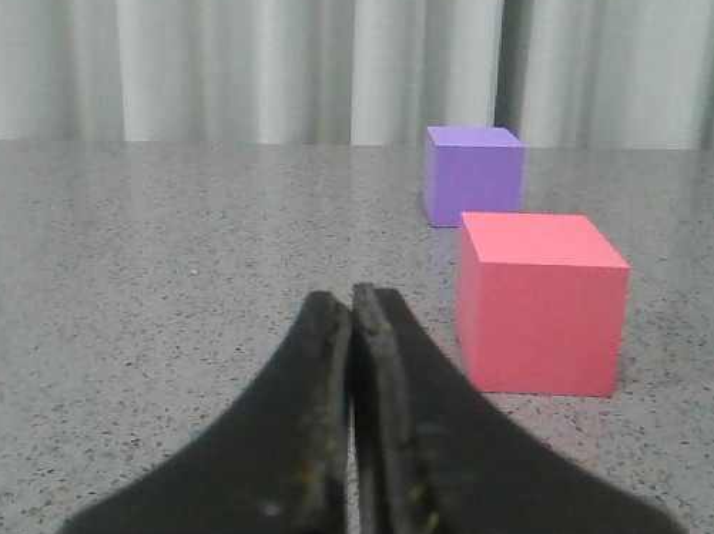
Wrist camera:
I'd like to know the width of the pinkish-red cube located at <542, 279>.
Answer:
7.3cm.
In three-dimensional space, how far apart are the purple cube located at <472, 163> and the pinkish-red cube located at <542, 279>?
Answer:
19.9cm.
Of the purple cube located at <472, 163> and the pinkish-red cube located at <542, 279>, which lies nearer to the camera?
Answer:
The pinkish-red cube.
